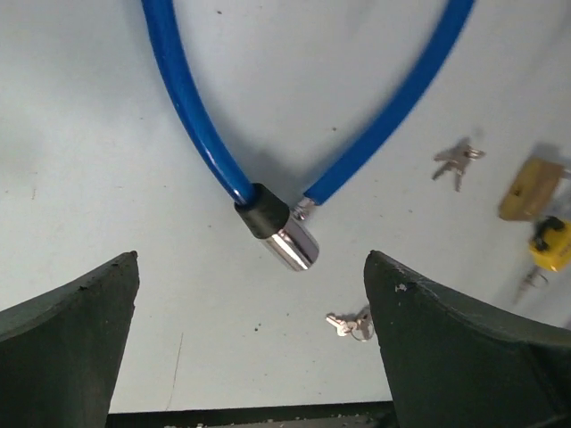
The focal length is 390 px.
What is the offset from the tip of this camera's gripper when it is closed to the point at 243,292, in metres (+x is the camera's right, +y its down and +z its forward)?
(-0.014, 0.031, 0.098)

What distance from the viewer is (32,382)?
75mm

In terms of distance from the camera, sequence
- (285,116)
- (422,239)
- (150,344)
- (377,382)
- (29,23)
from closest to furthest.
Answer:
(29,23) < (285,116) < (150,344) < (422,239) < (377,382)

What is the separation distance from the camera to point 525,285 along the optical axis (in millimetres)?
493

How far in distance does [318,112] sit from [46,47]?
129mm

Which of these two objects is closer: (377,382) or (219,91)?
(219,91)

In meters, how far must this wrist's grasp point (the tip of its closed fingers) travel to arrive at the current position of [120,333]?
0.052

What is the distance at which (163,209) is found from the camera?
0.189 m

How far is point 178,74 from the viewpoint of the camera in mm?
151

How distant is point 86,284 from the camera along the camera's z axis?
105mm

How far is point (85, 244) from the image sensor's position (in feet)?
0.579

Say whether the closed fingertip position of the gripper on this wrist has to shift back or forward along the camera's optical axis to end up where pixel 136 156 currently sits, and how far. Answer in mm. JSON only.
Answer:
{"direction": "forward", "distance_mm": 20}

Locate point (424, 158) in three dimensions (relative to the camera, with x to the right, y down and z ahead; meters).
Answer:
(0.095, -0.038, 0.272)

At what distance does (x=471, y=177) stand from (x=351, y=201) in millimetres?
120

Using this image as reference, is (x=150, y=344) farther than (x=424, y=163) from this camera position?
No

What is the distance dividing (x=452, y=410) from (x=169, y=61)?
0.145 m

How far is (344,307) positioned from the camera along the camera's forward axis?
1.033 feet

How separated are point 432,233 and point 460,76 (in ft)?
0.420

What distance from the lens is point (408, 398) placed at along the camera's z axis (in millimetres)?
112

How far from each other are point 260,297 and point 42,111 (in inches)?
6.67

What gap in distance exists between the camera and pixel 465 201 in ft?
1.071

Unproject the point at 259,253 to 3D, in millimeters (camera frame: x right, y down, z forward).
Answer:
(-17, 25, 237)

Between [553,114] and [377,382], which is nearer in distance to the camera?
[553,114]

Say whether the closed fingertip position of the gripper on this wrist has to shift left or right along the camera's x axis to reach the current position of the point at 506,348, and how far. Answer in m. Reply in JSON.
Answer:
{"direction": "right", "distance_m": 0.052}

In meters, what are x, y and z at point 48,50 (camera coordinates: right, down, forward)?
(-0.087, -0.060, 0.133)

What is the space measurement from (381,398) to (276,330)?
0.783 feet

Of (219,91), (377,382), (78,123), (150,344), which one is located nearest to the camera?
(78,123)
